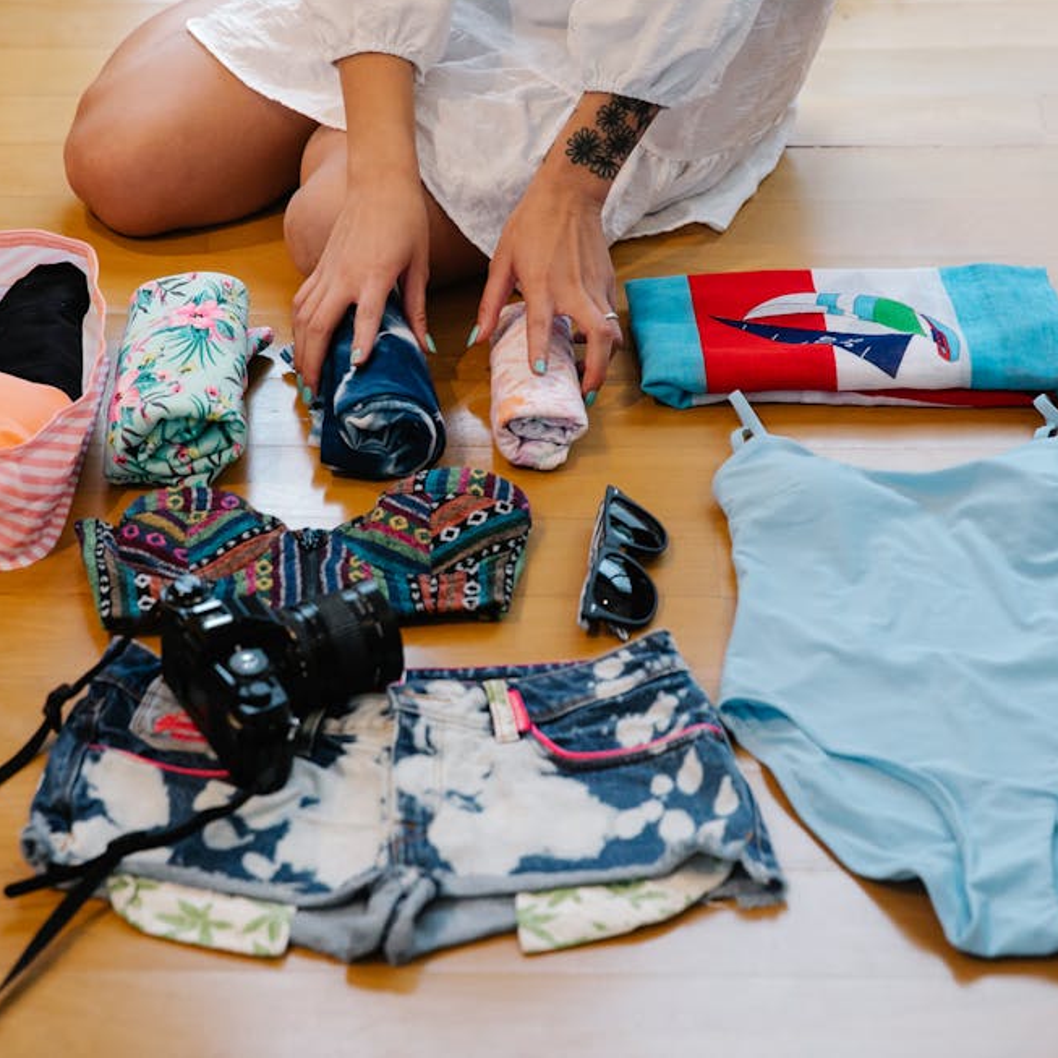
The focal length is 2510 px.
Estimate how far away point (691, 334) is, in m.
1.922
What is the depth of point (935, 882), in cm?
155.9
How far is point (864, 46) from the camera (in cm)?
231.6
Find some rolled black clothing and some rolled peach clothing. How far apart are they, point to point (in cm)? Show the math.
Rolled black clothing: at (39, 328), depth ≈ 190.0 cm
Rolled peach clothing: at (532, 394), depth ≈ 182.2 cm
Difference across the image ≈ 37.4 cm
Depth difference = 190.0 - 182.2 = 7.8 cm
Total distance = sqrt(difference across the image^2 + depth difference^2) = sqrt(37.4^2 + 7.8^2) = 38.2 cm
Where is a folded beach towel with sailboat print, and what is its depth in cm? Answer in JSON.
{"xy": [861, 337], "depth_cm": 191.7}
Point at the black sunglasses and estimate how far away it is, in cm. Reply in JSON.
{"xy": [619, 567], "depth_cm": 174.9}
